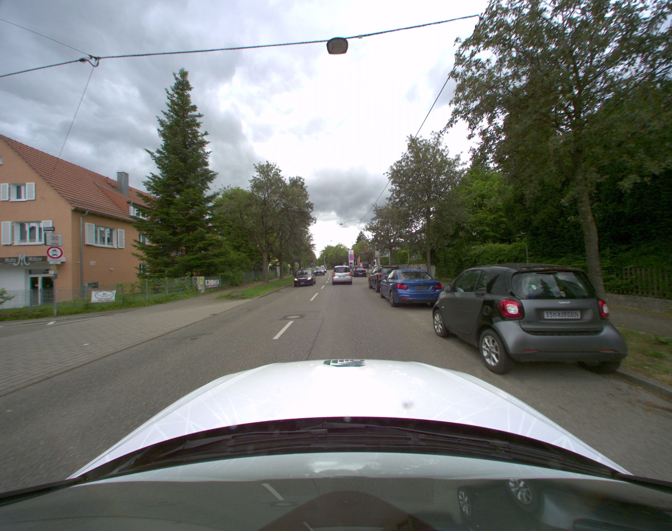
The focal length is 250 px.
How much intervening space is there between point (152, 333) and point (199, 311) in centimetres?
352

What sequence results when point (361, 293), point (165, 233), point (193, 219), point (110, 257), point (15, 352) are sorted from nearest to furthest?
1. point (15, 352)
2. point (361, 293)
3. point (165, 233)
4. point (193, 219)
5. point (110, 257)

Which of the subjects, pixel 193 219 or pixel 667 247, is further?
pixel 193 219

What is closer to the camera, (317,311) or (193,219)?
(317,311)

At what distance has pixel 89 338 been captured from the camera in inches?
253

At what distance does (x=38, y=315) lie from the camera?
11711 mm

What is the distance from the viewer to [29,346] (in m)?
5.81

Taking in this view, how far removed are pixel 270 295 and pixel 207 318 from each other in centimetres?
698

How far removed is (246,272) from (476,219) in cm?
2227

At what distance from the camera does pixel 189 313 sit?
9.83 metres

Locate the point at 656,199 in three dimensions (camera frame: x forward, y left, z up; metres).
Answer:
(6.18, -7.75, 1.57)

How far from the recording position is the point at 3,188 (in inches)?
701

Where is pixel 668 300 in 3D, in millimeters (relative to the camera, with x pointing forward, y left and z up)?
(6307, -8228, -898)

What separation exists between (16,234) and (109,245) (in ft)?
16.1

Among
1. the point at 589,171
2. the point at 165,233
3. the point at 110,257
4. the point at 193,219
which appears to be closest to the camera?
the point at 589,171

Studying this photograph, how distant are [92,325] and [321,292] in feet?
32.3

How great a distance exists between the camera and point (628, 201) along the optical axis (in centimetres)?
655

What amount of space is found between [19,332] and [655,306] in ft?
59.4

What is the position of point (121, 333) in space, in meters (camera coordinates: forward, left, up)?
(6.82, 5.94, -1.87)

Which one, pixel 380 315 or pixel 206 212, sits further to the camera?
pixel 206 212

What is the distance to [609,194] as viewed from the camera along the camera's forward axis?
7243 millimetres

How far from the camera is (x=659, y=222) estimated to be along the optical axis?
6252 millimetres

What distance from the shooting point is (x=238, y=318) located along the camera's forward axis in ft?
27.5
